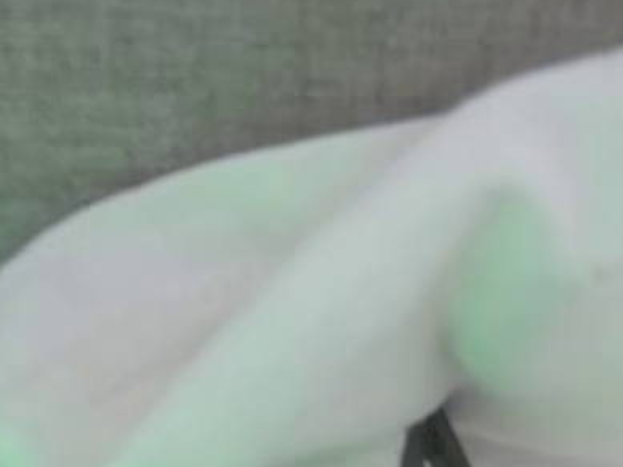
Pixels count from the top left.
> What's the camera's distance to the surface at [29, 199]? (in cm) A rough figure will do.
The camera is separated from the surface at [29, 199] by 9 centimetres.
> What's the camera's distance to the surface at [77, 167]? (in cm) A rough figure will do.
The camera is separated from the surface at [77, 167] by 9 centimetres.
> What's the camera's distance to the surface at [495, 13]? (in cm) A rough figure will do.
The camera is separated from the surface at [495, 13] by 9 centimetres.
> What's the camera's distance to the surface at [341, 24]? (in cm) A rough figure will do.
The camera is separated from the surface at [341, 24] by 9 centimetres.
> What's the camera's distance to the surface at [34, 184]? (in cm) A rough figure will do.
The camera is separated from the surface at [34, 184] by 9 centimetres.
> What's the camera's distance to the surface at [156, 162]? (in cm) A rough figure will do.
The camera is separated from the surface at [156, 162] by 9 centimetres.
